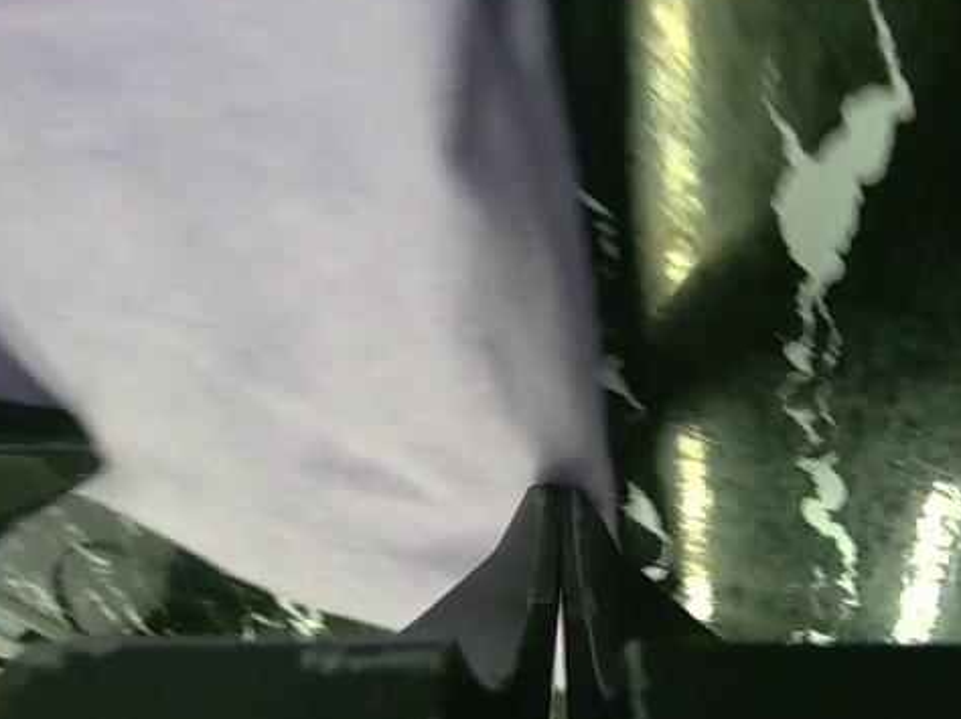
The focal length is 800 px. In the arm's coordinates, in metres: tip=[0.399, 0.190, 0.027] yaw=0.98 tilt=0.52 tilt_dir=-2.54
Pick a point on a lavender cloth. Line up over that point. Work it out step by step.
Lavender cloth: pixel (246, 209)
Going straight down, the gripper lands at: (583, 470)
Offset right in the picture ≈ -0.072 m
Offset up in the picture ≈ 0.042 m
Picture right, in the arm's axes = (cos(yaw), sin(yaw)) = (cos(0.98), sin(0.98)) = (0.557, 0.830)
Picture up, in the arm's axes = (-sin(yaw), cos(yaw)) = (-0.830, 0.557)
Move = offset right · picture right + offset up · picture up = -0.072 · (0.557, 0.830) + 0.042 · (-0.830, 0.557) = (-0.075, -0.036) m
Target = tip + move = (0.399, 0.190) + (-0.075, -0.036) = (0.324, 0.154) m
Length of the move = √((-0.075)² + (-0.036)²) = 0.083 m
Lined up before moving (within 0.02 m)? 0.083 ≥ 0.02, so no
